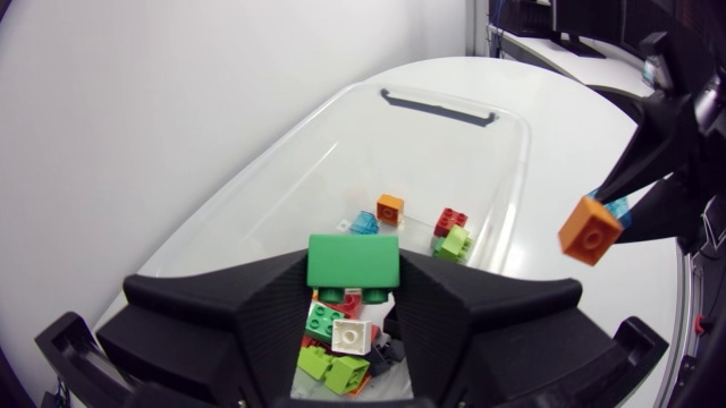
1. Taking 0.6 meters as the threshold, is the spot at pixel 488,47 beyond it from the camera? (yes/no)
Yes
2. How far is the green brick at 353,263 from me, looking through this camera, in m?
Roughly 0.084 meters
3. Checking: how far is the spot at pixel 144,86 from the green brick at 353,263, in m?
Roughly 0.425 meters
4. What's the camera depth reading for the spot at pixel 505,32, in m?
Roughly 0.943 meters
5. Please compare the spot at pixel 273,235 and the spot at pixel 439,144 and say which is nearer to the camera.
The spot at pixel 273,235
